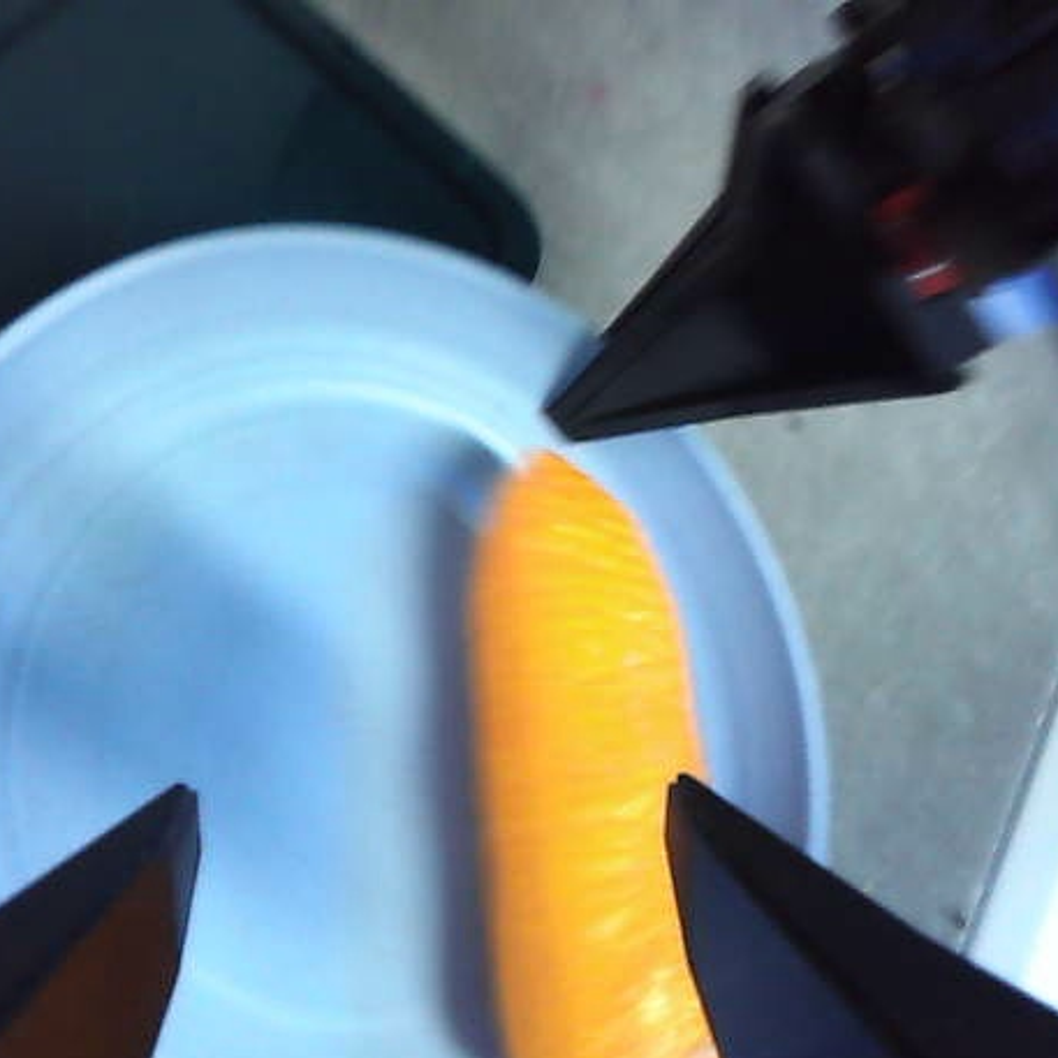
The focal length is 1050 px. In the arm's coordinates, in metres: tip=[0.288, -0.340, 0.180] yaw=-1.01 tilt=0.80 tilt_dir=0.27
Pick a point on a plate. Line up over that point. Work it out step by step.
Plate: at (158, 554)
Where the gripper would land: (283, 902)
Offset right in the picture: about -0.035 m
Offset up in the picture: about 0.075 m
Picture right, in the arm's axes = (cos(yaw), sin(yaw)) = (cos(-1.01), sin(-1.01)) = (0.532, -0.847)
Picture up, in the arm's axes = (-sin(yaw), cos(yaw)) = (0.847, 0.532)
Move = offset right * picture right + offset up * picture up = -0.035 * (0.532, -0.847) + 0.075 * (0.847, 0.532) = (0.045, 0.070) m
New position = tip + move = (0.288, -0.340) + (0.045, 0.070) = (0.333, -0.270) m
Length of the move = sqrt(0.045^2 + 0.070^2) = 0.083 m
Lined up before the move (within 0.02 m)? 0.083 >= 0.02, so no
